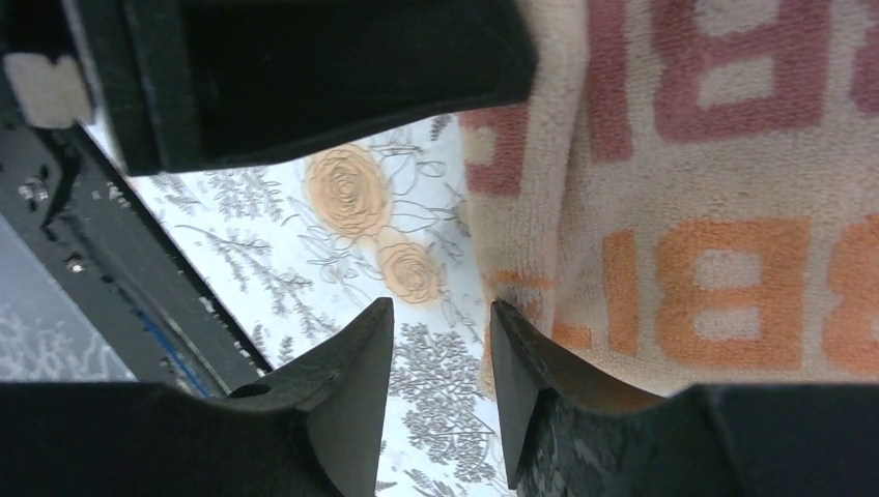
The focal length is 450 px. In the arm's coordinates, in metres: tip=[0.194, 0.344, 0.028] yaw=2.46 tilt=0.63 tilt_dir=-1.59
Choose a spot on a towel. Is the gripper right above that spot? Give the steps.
Towel: at (673, 183)
Where the gripper would land: (468, 276)
Error right in the picture ≈ 0.062 m
Error up in the picture ≈ 0.047 m
Picture right, in the arm's axes = (cos(yaw), sin(yaw)) = (cos(2.46), sin(2.46)) = (-0.777, 0.630)
Picture up, in the arm's axes = (-sin(yaw), cos(yaw)) = (-0.630, -0.777)
Move = error right × picture right + error up × picture up = 0.062 × (-0.777, 0.630) + 0.047 × (-0.630, -0.777) = (-0.078, 0.003) m
Goal = tip + move = (0.194, 0.344) + (-0.078, 0.003) = (0.116, 0.347) m
Length of the move = √((-0.078)² + 0.003²) = 0.078 m
Lined up (within 0.02 m)? 0.078 ≥ 0.02, so no
